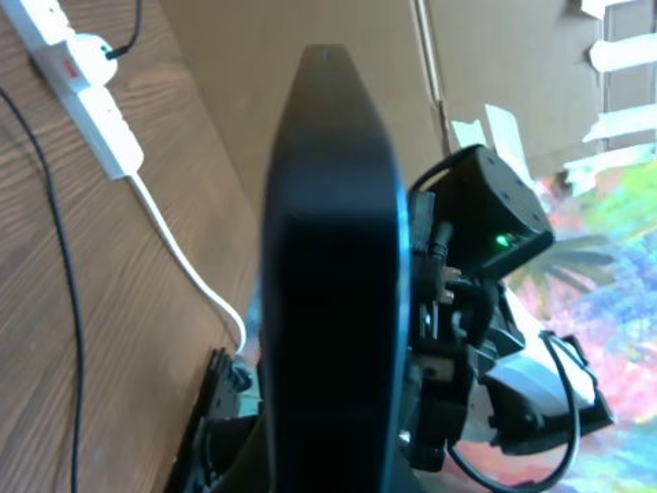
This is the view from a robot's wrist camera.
(1) Q: distance between the spot at (215, 364) and the spot at (49, 110), in mm? Answer in a sentence.
Solution: Between the spot at (215, 364) and the spot at (49, 110), the distance is 377 millimeters.
(2) Could you figure out which of the spot at (104, 165) and the spot at (255, 378) is farther away? Answer in a sentence.
Solution: Looking at the spot at (104, 165) and the spot at (255, 378), the one further back is the spot at (255, 378).
(3) Distance of the spot at (494, 393) from the lens, in mm? Answer in a sentence.
Solution: Along the camera's viewing axis, the spot at (494, 393) is 469 millimeters out.
(4) Checking: how far is the spot at (179, 448) from my camera right now, in mm? Answer in a sentence.
Solution: The z-distance from the camera to the spot at (179, 448) is 524 millimeters.
